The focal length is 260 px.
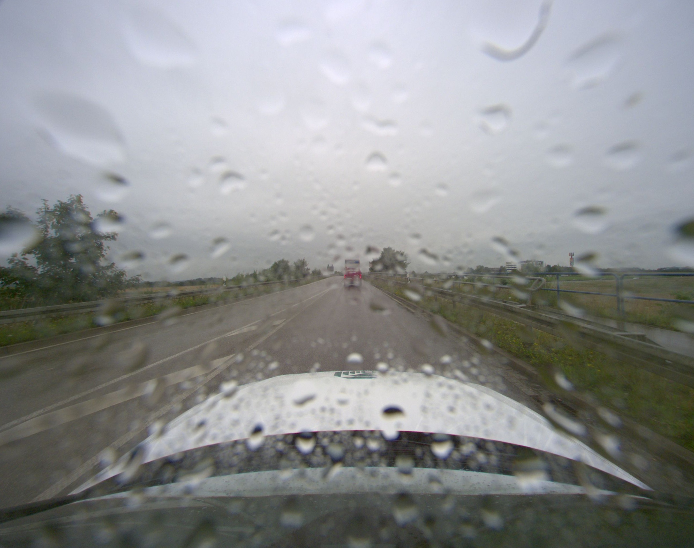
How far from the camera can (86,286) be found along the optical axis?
10.9 metres

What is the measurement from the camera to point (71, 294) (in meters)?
10.4

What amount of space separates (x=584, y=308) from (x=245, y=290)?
18.0 m

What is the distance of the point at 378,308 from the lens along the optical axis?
10739 millimetres

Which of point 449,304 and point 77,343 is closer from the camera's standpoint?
point 77,343

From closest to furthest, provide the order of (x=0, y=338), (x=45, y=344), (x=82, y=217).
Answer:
(x=0, y=338) → (x=45, y=344) → (x=82, y=217)

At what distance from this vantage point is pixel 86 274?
36.0 ft

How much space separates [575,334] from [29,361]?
37.1 feet

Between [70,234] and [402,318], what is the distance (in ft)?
43.1

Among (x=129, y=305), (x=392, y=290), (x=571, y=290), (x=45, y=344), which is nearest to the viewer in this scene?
(x=45, y=344)

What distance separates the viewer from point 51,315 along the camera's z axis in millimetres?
6966

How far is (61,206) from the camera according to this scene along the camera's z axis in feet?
36.7

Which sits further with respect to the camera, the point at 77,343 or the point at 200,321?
the point at 200,321

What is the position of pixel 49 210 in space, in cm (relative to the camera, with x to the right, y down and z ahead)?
(-1180, -238, 1015)

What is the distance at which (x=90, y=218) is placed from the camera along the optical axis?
431 inches

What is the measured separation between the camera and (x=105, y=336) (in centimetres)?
703

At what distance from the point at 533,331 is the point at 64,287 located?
51.9 feet

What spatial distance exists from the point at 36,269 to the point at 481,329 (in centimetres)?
1647

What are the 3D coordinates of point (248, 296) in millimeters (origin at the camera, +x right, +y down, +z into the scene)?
(-6674, 1502, 16751)

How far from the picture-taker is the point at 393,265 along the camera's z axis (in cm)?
5407

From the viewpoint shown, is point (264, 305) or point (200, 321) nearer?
point (200, 321)

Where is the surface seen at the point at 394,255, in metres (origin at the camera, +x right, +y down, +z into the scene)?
(8.97, -3.41, 54.46)

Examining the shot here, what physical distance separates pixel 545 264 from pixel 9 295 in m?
19.5
